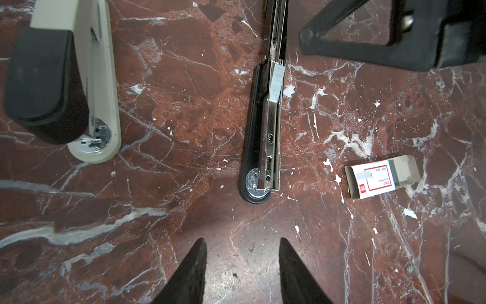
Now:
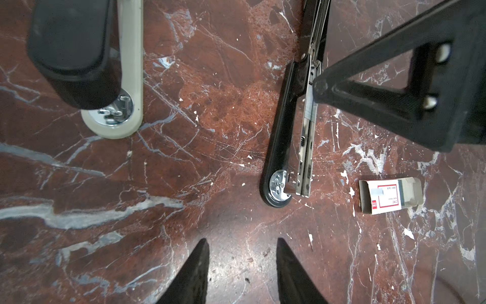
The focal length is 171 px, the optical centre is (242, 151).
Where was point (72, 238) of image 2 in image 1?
[72, 252]
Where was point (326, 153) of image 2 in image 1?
[305, 145]
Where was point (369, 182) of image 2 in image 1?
[354, 167]
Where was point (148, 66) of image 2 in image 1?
[122, 95]
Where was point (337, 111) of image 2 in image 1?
[313, 102]
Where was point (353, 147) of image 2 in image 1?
[334, 135]
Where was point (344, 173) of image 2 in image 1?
[327, 162]
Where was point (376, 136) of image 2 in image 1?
[359, 120]
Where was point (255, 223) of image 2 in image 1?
[237, 221]
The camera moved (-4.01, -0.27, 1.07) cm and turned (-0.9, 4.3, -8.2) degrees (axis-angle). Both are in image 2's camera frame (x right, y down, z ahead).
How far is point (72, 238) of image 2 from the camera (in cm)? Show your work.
Same point in image 1: (72, 252)
Lens distortion: small, but non-square pixels can throw off triangulation
Depth by eye ≈ 11.5 cm
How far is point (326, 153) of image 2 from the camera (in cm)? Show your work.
Same point in image 1: (305, 145)
Lens distortion: small
Without the rotation = (305, 145) rotated by (0.9, -4.3, 8.2) degrees = (291, 150)
Disparity in x = 291 − 326 = -35 px
Pixels from centre = 291 − 242 = 49 px
Depth = (focal length × move right − pixels from centre × move ahead) / disparity = (171 × (-4.01) − 49 × 1.07) / (-35) = (-685.71 − 52.43) / (-35) = -738.14 / (-35) = 21.1 cm
